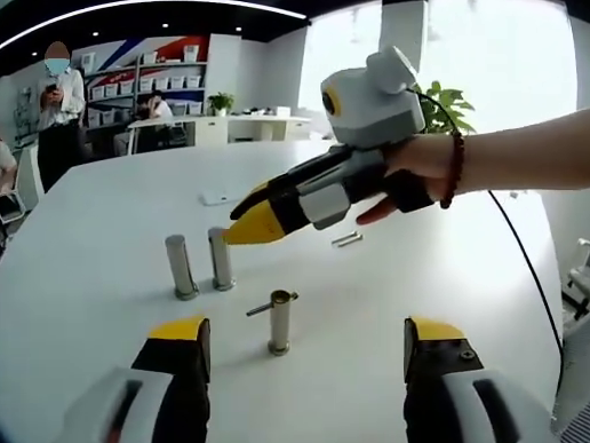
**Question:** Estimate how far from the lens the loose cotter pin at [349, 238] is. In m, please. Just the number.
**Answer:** 0.360

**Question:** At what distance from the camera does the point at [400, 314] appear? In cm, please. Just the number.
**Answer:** 22.6

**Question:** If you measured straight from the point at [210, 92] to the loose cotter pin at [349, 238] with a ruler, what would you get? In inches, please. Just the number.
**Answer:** 215.7

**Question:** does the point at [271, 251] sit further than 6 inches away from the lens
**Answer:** Yes

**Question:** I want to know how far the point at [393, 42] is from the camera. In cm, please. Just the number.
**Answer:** 220.8

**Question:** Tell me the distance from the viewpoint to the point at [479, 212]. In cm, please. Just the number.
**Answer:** 53.8

